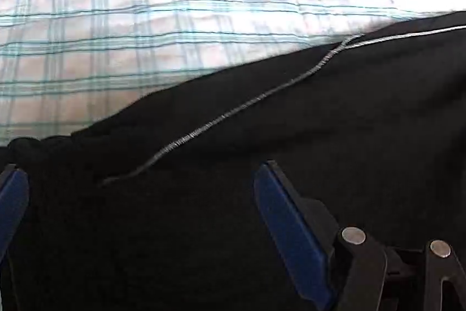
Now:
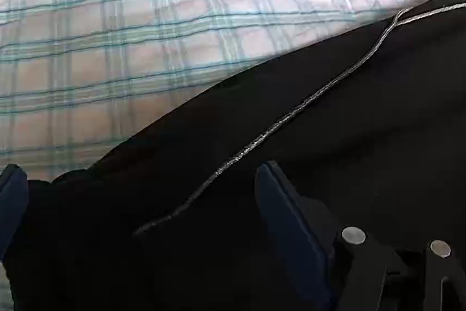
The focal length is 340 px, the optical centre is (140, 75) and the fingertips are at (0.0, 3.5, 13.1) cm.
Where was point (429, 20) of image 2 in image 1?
[380, 44]
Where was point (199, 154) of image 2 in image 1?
[155, 132]
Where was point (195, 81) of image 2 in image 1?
[160, 81]
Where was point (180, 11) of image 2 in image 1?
[155, 26]
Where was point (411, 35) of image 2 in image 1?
[357, 56]
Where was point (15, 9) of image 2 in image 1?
[20, 14]
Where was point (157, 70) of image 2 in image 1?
[131, 71]
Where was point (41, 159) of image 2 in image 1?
[33, 130]
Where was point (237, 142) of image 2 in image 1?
[189, 125]
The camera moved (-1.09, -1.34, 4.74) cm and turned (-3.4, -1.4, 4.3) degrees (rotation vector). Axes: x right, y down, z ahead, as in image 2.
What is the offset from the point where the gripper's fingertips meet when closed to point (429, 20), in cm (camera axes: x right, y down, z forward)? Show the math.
Match in image 1: (380, 44)
Lens distortion: too large to triangulate
Depth by eye: about 18.4 cm
Right of the camera: about 21.8 cm
Down from the camera: about -4.2 cm
From the fingertips = (right, down, depth) - fingertips = (21.8, -4.2, 18.4) - (0.0, 3.5, 13.1) = (21.8, -7.7, 5.3) cm
Between the fingers? no
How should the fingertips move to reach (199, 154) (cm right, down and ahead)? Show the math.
Match in image 1: (155, 132)
Lens distortion: small
Corrected for the turn = (155, 132) rotated by (3.4, 1.4, -4.3) degrees = (167, 110)
Parallax in y = 110 - 154 = -44 px
Pixels from centre = 110 - 75 = 35 px
Depth = (focal length * move down - pixels from centre * move ahead) / parallax = (340 * (-1.34) - 35 * 4.74) / (-44) = (-455.6 - 165.9) / (-44) = -621.5 / (-44) = 14.1 cm
Right of the camera = (x - centre x) * depth / focal length = (199 - 140) * 14.1 / 340 = 2.4 cm
Down from the camera = (y - centre y) * depth / focal length = (154 - 75) * 14.1 / 340 = 3.3 cm
From the fingertips = (right, down, depth) - fingertips = (2.4, 3.3, 14.1) - (0.0, 3.5, 13.1) = (2.4, -0.2, 1.0) cm
Between the fingers? maybe
